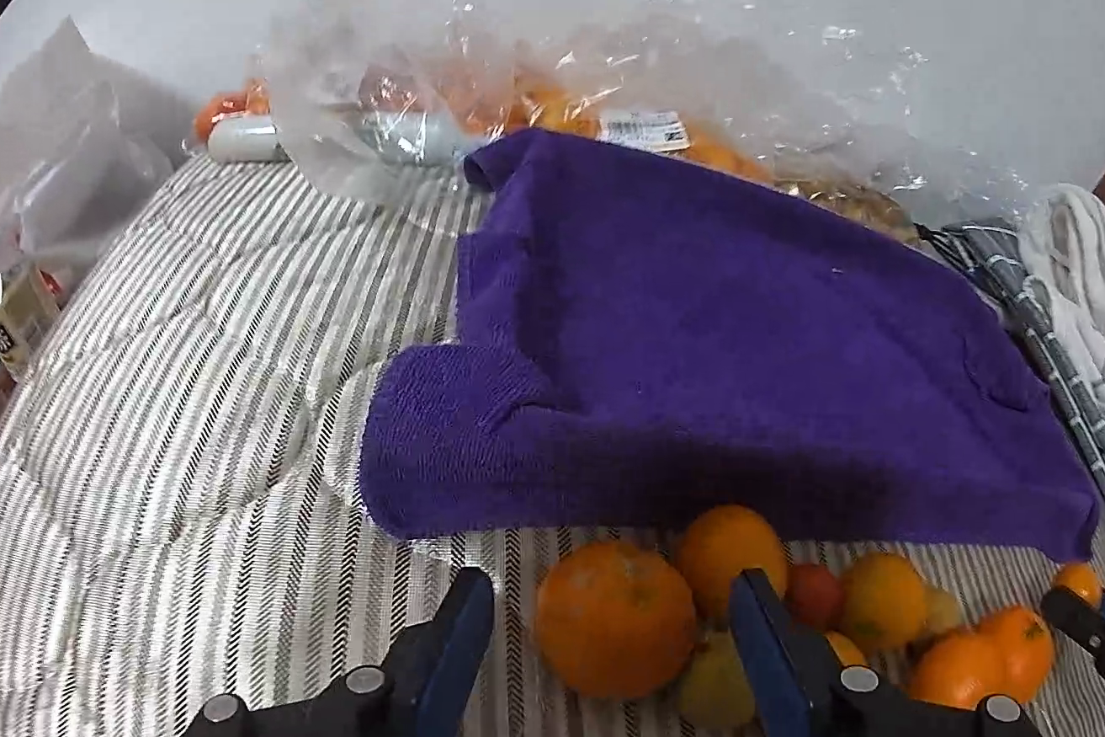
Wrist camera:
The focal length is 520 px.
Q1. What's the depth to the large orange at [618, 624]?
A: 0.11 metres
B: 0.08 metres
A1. A

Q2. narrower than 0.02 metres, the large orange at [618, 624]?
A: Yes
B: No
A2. B

